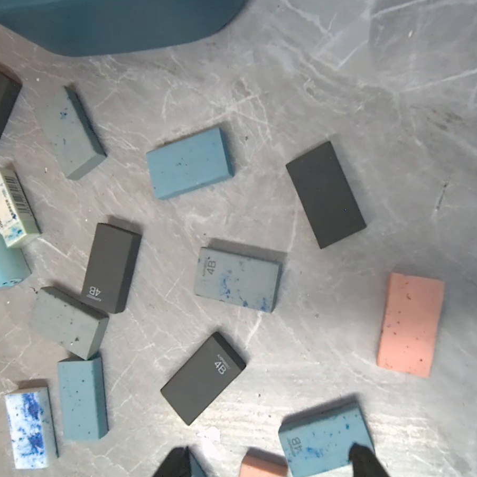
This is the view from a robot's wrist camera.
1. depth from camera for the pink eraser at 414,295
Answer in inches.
7 in.
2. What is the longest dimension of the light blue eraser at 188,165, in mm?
45 mm.
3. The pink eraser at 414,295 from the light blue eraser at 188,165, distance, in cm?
13 cm.
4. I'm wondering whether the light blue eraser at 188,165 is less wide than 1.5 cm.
Nope.
